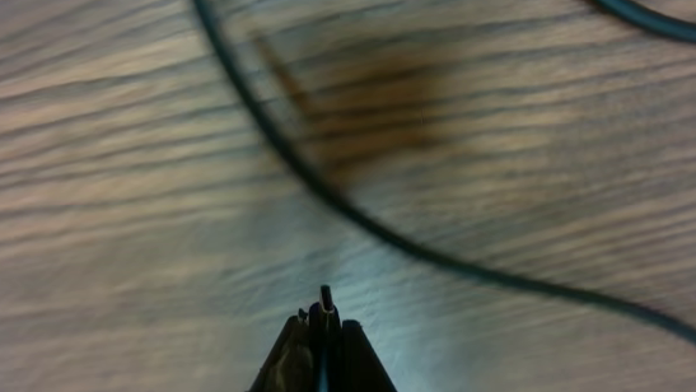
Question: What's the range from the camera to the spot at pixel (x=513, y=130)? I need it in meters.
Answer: about 0.122 meters

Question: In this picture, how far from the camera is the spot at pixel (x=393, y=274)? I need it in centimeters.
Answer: about 13.9 centimeters

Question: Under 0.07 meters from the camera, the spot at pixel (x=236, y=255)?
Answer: no

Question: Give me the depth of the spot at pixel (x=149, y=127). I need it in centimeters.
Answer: about 12.0 centimeters

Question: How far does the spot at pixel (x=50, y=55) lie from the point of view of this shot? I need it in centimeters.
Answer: about 11.2 centimeters

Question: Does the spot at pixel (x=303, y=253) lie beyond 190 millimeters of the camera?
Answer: no

